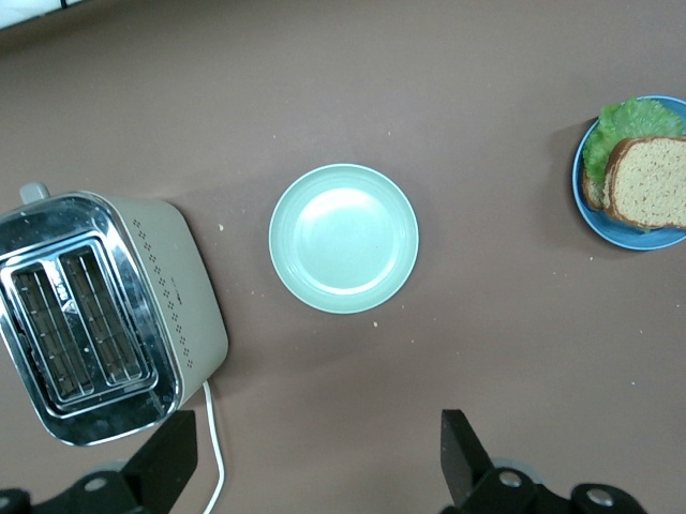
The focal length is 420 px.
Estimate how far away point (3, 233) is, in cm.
39.7
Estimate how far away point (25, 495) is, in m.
0.100
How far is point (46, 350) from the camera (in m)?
0.408
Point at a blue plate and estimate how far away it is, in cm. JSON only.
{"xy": [620, 235], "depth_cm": 55.4}
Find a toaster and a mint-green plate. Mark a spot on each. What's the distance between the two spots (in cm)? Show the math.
Toaster: at (113, 329), depth: about 43.6 cm
Mint-green plate: at (344, 232), depth: about 56.9 cm
Gap across the image: about 26.8 cm
Depth gap = 56.9 - 43.6 = 13.3 cm
Straight-line distance = sqrt(gap across the image^2 + depth gap^2) = sqrt(26.8^2 + 13.3^2) = 29.9 cm
